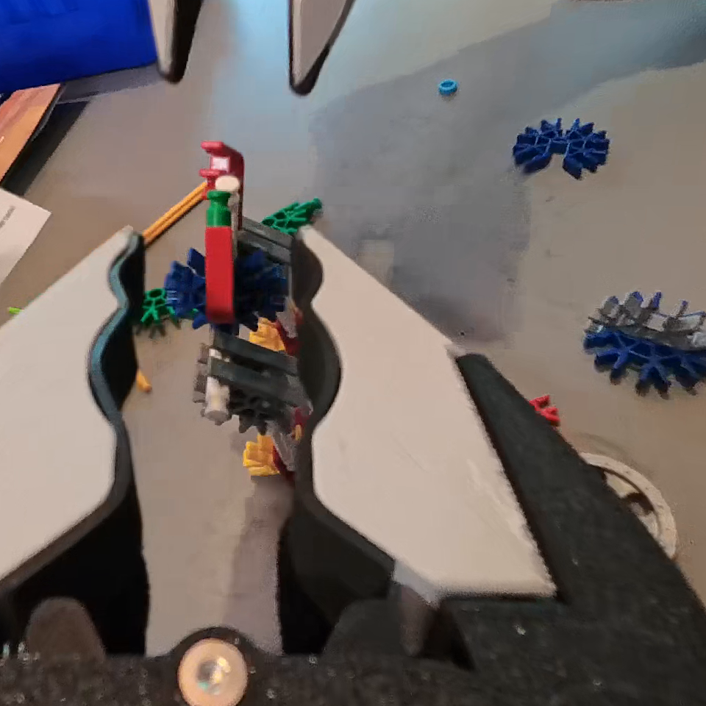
1. Tell me how far into the scene the grey table at 474,218 sits, measured from the camera.
Depth: 27.7 cm.
2. What distance is the surface at 701,612 from the camera at?
Its depth is about 7.2 cm.
3. Distance from camera: which is greater, the surface at 234,573 or the surface at 471,413?
The more distant is the surface at 234,573.
